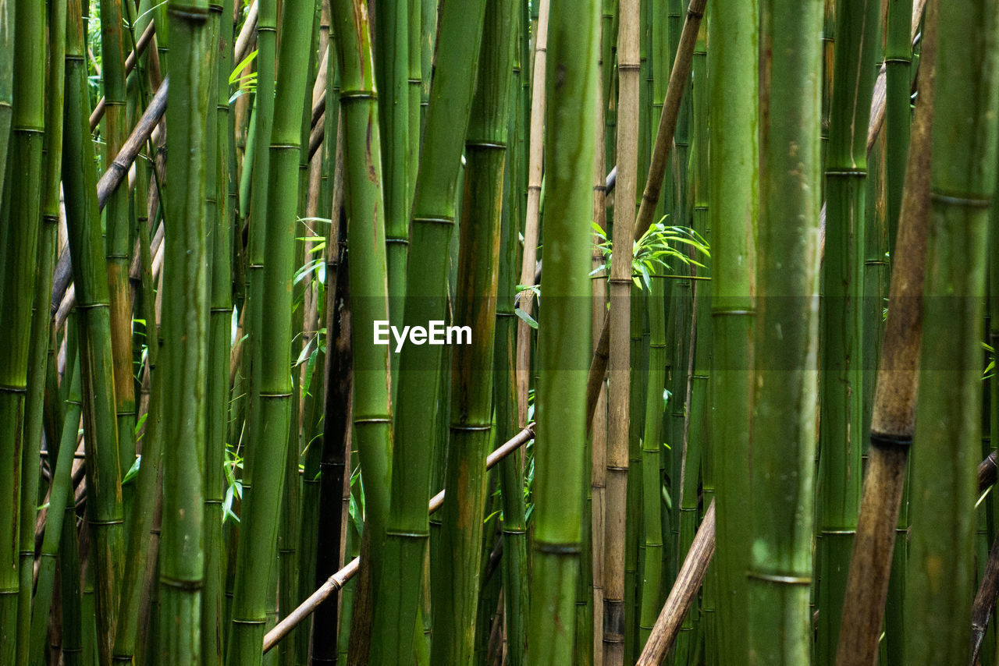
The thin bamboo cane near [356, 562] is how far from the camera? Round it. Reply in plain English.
Along the camera's viewing axis, the thin bamboo cane near [356, 562] is 251 cm out.
